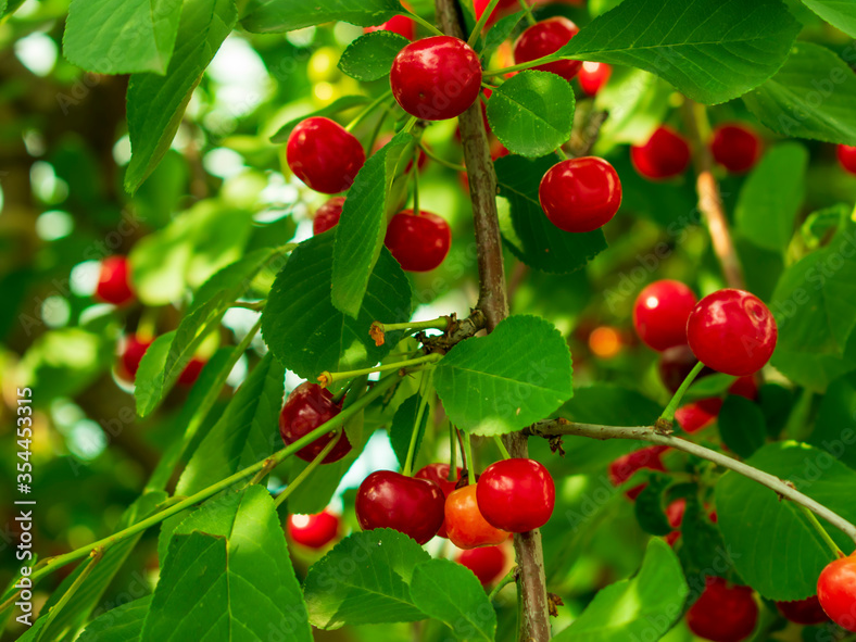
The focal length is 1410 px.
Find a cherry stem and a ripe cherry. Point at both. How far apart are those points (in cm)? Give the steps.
Cherry stem: at (376, 368), depth ≈ 30.1 cm
Ripe cherry: at (400, 505), depth ≈ 31.5 cm
Offset across the image ≈ 3.2 cm
Depth offset = 31.5 - 30.1 = 1.4 cm
Distance = √(offset across the image² + depth offset²) = √(3.2² + 1.4²) = 3.5 cm
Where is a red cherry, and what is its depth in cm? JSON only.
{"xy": [732, 332], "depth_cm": 30.9}
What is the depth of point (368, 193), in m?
0.30
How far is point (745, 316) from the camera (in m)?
0.31
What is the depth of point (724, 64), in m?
0.30
